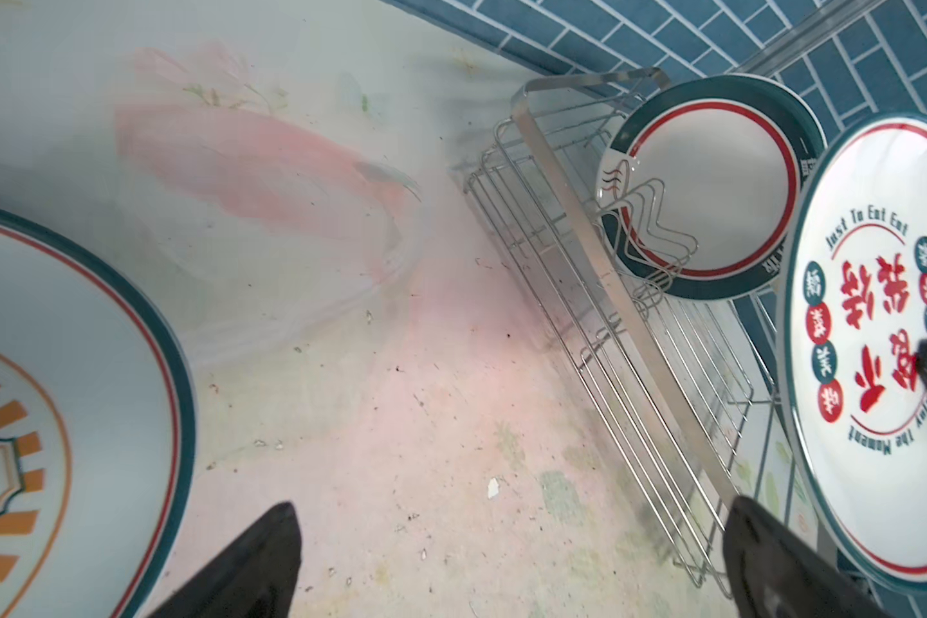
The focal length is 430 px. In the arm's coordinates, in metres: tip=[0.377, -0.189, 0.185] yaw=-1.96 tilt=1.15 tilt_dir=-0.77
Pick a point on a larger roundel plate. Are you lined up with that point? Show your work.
Larger roundel plate: pixel (52, 415)
Spot straight below the gripper: (271, 537)
Offset right in the image ~ -0.092 m
Offset up in the image ~ 0.035 m
Image right, in the arm's axes = (cos(yaw), sin(yaw)) = (cos(-1.96), sin(-1.96)) = (-0.379, -0.925)
Image up, in the arm's axes = (-sin(yaw), cos(yaw)) = (0.925, -0.379)
Move = offset right * image right + offset up * image up = -0.092 * (-0.379, -0.925) + 0.035 * (0.925, -0.379) = (0.067, 0.072) m
Goal = tip + move = (0.377, -0.189) + (0.067, 0.072) = (0.444, -0.117) m
Distance to move = sqrt(0.067**2 + 0.072**2) = 0.098 m
Lined up (within 0.02 m)? 0.098 >= 0.02, so no
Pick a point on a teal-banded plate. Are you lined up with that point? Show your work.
Teal-banded plate: pixel (725, 139)
Spot straight below the gripper: (271, 537)
Offset right in the image ~ 0.265 m
Offset up in the image ~ 0.290 m
Image right, in the arm's axes = (cos(yaw), sin(yaw)) = (cos(-1.96), sin(-1.96)) = (-0.379, -0.925)
Image up, in the arm's axes = (-sin(yaw), cos(yaw)) = (0.925, -0.379)
Move = offset right * image right + offset up * image up = 0.265 * (-0.379, -0.925) + 0.290 * (0.925, -0.379) = (0.168, -0.355) m
Goal = tip + move = (0.377, -0.189) + (0.168, -0.355) = (0.545, -0.544) m
Distance to move = sqrt(0.168**2 + (-0.355)**2) = 0.393 m
Lined up (within 0.02 m)? 0.393 >= 0.02, so no
